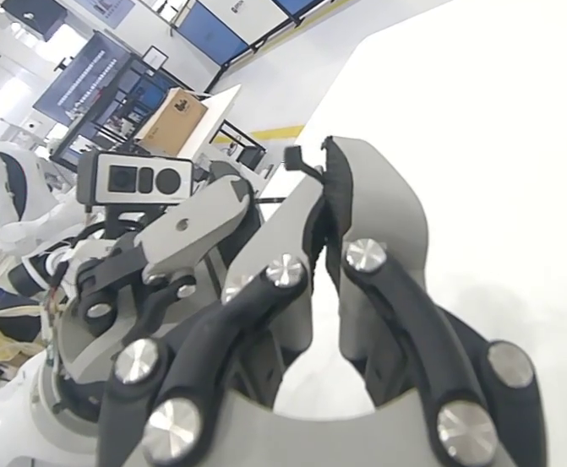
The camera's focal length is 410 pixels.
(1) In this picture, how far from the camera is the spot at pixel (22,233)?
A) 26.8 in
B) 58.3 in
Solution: B
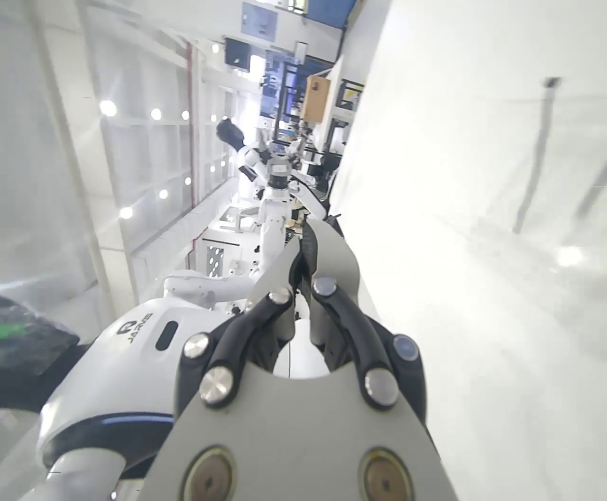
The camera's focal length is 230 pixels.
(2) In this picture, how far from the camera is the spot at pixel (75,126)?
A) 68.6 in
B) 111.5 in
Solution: B
